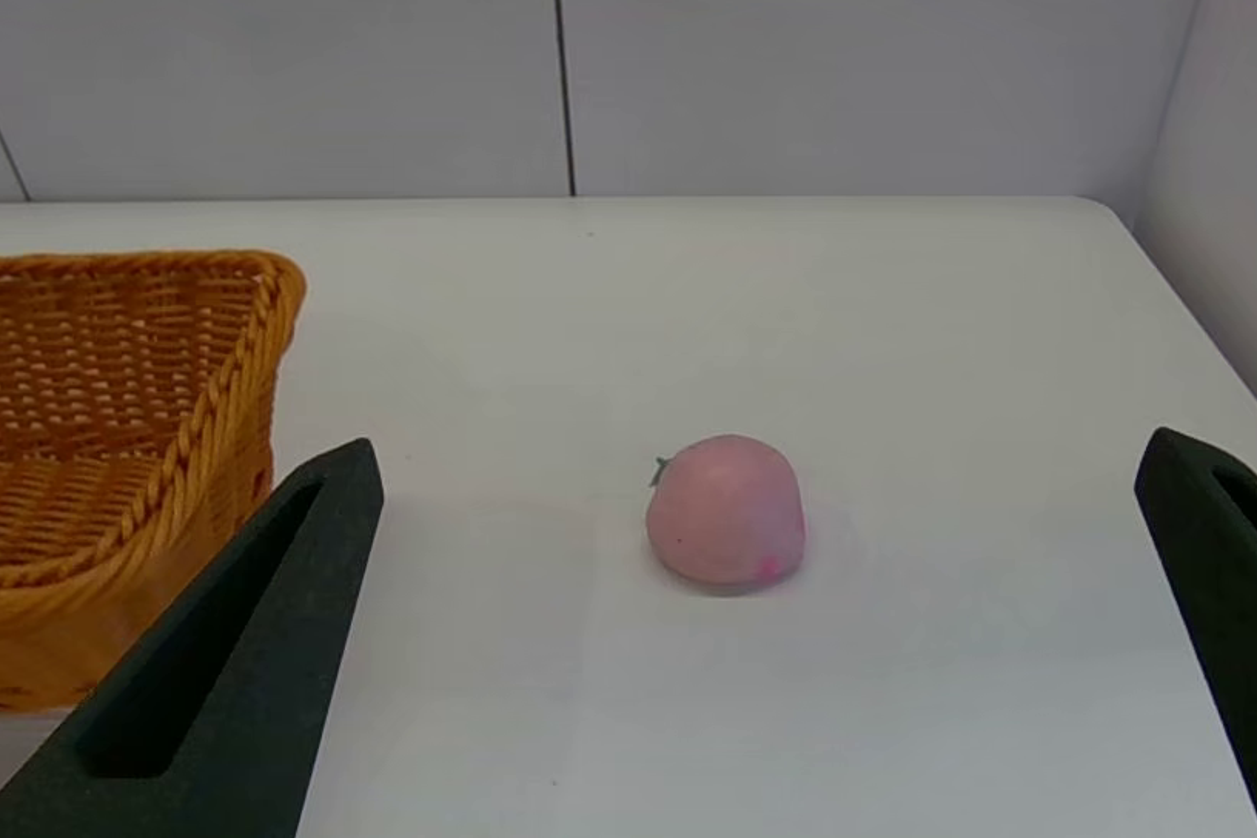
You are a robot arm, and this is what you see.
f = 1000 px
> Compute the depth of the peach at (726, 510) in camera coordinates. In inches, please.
15.0 inches
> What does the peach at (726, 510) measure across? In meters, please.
0.063 meters
